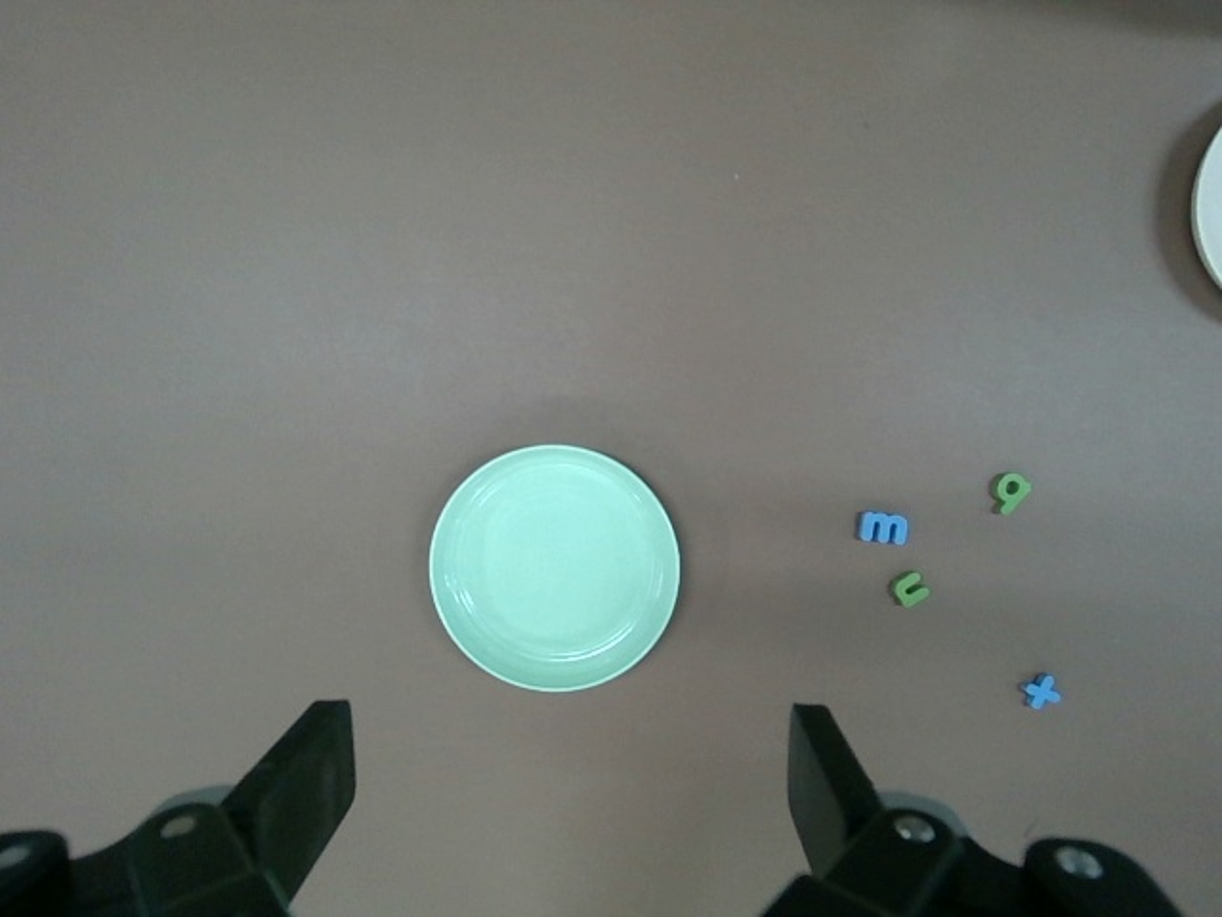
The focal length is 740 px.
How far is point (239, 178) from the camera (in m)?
0.59
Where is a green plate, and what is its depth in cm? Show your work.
Position in the image: (556, 566)
Edge pixels: (430, 569), (680, 569)
Size in the image = 680 - 430 = 250 px
Physical size: about 20.0 cm
Depth = focal length * physical size / size in the image = 740 * 20.0 / 250 = 59.2 cm
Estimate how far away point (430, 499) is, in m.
0.61
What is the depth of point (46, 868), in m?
0.10
